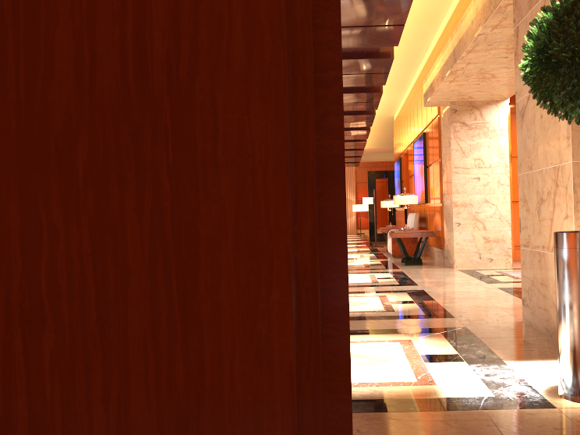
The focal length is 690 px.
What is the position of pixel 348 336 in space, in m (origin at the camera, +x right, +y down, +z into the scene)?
(0.05, 0.10, 0.60)

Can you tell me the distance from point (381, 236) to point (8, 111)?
23862 mm

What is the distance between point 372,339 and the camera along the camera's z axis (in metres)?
4.97

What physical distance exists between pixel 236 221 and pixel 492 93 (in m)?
10.5

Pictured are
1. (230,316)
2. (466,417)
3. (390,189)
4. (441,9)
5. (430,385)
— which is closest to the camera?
(230,316)

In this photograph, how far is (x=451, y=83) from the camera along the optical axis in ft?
31.7

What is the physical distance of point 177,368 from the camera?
1.88ft

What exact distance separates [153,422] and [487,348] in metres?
4.22

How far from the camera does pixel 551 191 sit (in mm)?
4676

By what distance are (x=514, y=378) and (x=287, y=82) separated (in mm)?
3431

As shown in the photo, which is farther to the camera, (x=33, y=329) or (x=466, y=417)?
(x=466, y=417)

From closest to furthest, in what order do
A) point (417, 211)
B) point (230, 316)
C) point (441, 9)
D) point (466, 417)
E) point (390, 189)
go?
point (230, 316), point (466, 417), point (441, 9), point (417, 211), point (390, 189)

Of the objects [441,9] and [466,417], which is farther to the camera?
[441,9]

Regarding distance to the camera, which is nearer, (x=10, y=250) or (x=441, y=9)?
(x=10, y=250)

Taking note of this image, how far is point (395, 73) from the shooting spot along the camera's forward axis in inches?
624

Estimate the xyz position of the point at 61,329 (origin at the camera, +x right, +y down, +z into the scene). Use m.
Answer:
(-0.19, 0.09, 0.58)

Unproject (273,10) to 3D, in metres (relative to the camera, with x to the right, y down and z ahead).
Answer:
(-0.01, -0.17, 0.57)

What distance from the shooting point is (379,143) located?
101ft

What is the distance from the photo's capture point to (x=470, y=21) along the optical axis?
24.2 feet

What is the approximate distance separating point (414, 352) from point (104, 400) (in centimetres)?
403

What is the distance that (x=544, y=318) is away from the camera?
494 cm

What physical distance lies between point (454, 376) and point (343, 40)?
6.45 meters

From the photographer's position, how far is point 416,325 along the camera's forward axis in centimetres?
552
